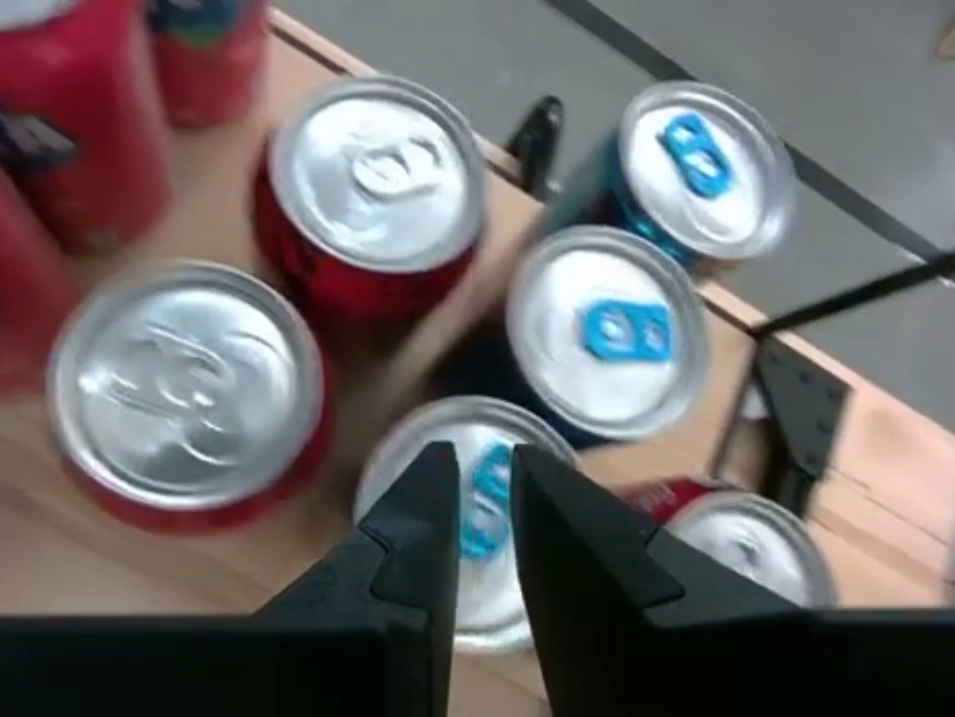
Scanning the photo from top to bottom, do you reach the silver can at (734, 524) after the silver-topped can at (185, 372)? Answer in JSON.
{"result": "yes"}

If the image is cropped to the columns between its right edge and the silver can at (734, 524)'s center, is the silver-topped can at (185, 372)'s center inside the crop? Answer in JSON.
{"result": "no"}

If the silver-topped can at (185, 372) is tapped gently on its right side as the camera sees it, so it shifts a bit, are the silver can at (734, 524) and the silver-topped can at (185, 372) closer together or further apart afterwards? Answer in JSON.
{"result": "further apart"}

